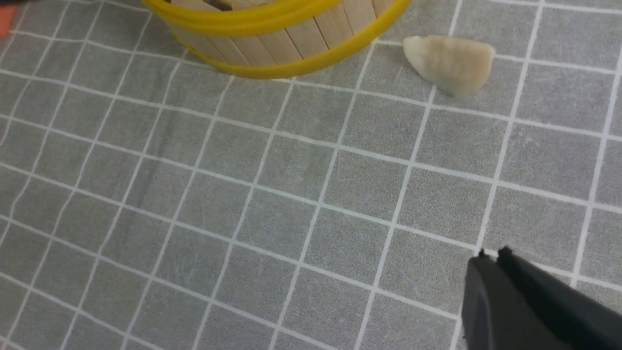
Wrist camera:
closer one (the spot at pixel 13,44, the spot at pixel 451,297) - the spot at pixel 451,297
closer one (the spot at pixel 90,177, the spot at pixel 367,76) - the spot at pixel 367,76
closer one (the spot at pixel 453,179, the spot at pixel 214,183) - the spot at pixel 453,179
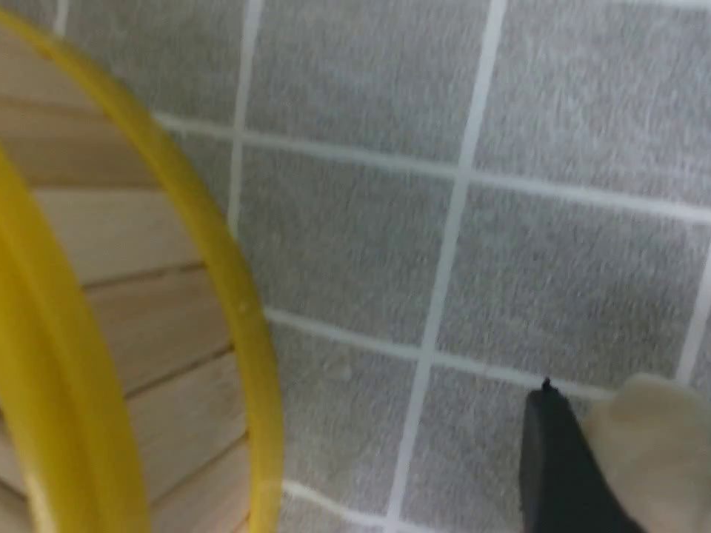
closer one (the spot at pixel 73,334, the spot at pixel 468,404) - the spot at pixel 73,334
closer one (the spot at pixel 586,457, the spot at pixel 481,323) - the spot at pixel 586,457
